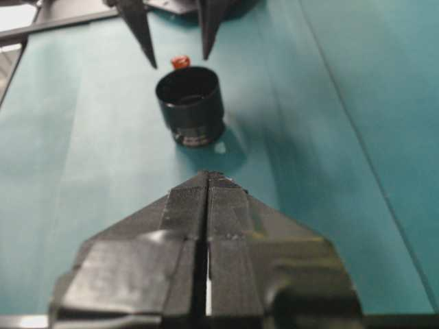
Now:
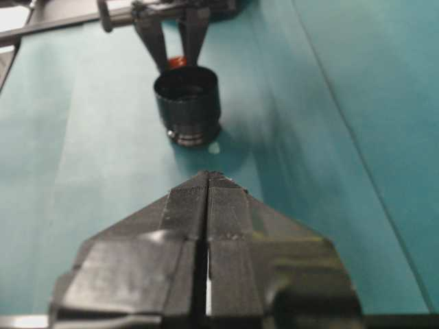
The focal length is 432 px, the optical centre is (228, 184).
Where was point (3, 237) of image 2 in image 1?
[9, 236]
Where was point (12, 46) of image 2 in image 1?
[19, 45]
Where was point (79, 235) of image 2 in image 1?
[84, 234]
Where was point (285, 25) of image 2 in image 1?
[290, 24]
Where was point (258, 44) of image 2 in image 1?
[264, 44]
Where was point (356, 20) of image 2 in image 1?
[362, 19]
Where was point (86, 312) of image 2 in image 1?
on the gripper
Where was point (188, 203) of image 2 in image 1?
on the gripper
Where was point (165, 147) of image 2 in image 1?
[170, 147]
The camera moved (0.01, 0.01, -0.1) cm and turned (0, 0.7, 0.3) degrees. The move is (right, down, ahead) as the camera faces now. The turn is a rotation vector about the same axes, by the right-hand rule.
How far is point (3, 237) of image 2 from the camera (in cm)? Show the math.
In image 1: (9, 236)
Lens distortion: small
With the camera's turn undone = (9, 236) rotated by (0, -0.7, -0.3) degrees = (3, 237)
Shift in x = 3 - 3 = 0 px, too small to triangulate
Estimated depth: about 43.9 cm
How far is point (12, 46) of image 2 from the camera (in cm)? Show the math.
In image 1: (19, 45)
Lens distortion: small
With the camera's turn undone = (19, 45) rotated by (0, -0.7, -0.3) degrees = (12, 45)
Shift in y = 45 - 46 = -1 px, too small to triangulate
Estimated depth: about 73.0 cm
